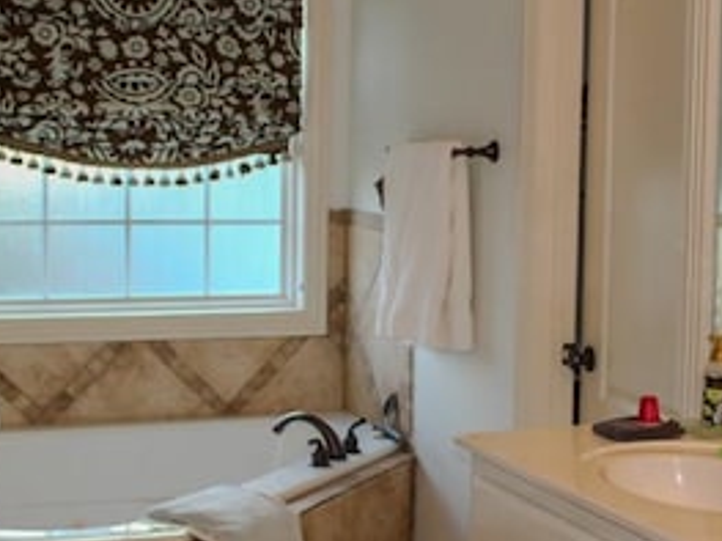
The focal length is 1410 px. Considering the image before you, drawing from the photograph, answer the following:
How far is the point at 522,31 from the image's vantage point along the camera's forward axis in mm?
3374

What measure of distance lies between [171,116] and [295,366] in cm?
91

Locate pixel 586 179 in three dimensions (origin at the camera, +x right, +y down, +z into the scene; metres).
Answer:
(0.53, -0.21, 3.31)

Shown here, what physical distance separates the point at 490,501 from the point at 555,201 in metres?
1.05

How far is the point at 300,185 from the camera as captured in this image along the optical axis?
472 cm

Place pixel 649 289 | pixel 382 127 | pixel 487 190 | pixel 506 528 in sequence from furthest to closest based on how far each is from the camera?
1. pixel 382 127
2. pixel 487 190
3. pixel 649 289
4. pixel 506 528

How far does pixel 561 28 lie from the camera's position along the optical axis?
3274 mm

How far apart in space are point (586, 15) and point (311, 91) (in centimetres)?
156

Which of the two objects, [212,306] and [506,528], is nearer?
[506,528]

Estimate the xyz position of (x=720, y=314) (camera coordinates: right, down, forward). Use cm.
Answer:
(69, 8, 267)

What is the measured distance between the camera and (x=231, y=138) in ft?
15.2

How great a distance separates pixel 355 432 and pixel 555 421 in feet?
3.17

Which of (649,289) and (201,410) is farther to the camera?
(201,410)

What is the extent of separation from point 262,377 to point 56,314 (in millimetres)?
690

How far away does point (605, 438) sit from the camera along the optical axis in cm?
254

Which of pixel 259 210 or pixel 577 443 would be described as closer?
pixel 577 443

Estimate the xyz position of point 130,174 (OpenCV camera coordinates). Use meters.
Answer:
(-0.74, -0.31, 4.58)

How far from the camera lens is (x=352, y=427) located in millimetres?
4258

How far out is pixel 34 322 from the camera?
447cm

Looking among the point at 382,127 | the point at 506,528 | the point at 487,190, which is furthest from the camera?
the point at 382,127

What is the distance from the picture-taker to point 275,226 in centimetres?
478

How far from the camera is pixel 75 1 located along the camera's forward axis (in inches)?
173

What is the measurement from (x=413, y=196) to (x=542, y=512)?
5.44 feet
